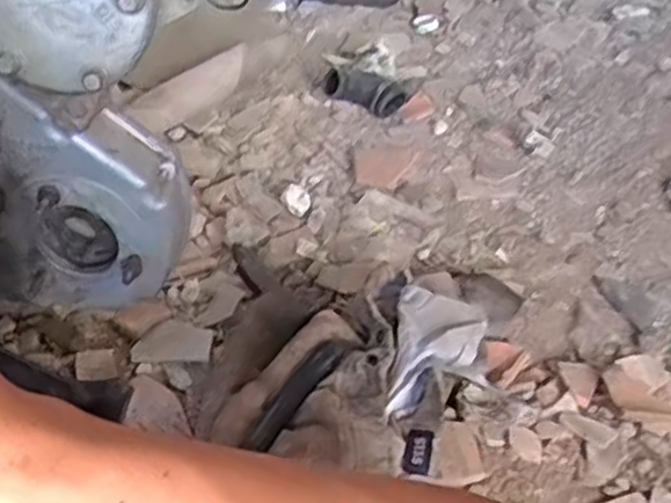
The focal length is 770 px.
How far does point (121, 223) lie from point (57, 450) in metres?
0.357

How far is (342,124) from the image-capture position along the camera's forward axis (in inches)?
46.42

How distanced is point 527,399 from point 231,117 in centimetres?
58.9

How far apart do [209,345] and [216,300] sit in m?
0.070

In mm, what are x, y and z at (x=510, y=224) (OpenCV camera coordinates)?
(218, -33, 1049)

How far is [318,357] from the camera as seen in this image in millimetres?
788

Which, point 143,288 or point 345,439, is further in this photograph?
point 345,439

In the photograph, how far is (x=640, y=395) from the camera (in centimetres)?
87.2

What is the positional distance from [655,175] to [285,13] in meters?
0.624

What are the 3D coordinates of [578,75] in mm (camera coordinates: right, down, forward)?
(365, -268, 1289)

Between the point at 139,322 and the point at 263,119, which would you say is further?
the point at 263,119

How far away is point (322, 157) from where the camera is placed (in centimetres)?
111.5

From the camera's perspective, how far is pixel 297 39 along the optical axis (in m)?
1.294

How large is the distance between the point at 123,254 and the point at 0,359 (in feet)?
0.469

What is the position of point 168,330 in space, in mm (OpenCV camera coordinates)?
(-192, 91, 871)

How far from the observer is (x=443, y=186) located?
1089 mm

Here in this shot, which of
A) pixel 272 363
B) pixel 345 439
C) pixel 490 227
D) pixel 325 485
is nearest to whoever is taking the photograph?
pixel 325 485

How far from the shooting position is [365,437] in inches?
28.33

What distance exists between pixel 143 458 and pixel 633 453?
702 mm

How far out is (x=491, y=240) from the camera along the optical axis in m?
1.032

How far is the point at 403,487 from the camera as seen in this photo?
1.035 feet

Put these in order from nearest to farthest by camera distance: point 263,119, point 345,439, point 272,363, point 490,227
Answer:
point 345,439, point 272,363, point 490,227, point 263,119

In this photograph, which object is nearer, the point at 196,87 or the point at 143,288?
the point at 143,288
